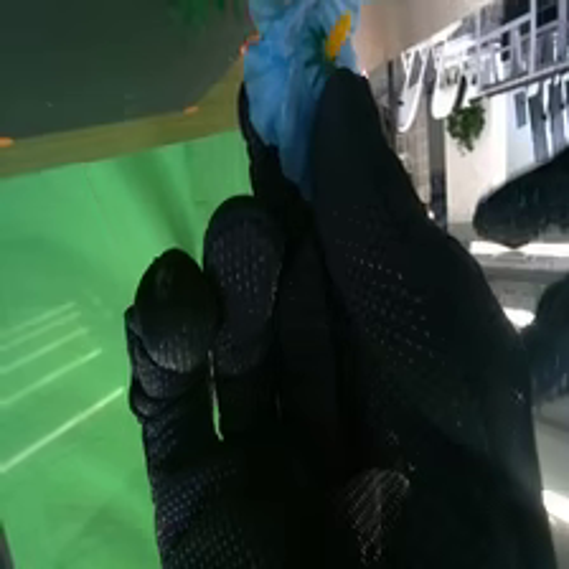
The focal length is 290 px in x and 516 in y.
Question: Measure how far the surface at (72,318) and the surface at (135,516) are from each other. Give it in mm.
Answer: The surface at (135,516) lies at a distance from the surface at (72,318) of about 544 millimeters.

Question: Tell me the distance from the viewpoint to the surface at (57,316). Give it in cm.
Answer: Along the camera's viewing axis, the surface at (57,316) is 102.6 centimeters out.

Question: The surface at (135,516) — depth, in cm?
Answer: In this image, the depth of the surface at (135,516) is roughly 123.0 centimeters.

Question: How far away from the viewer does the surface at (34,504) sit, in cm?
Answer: The distance between the lens and the surface at (34,504) is 103.4 centimeters.

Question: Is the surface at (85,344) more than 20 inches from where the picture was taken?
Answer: Yes.

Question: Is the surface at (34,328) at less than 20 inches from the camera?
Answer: No.

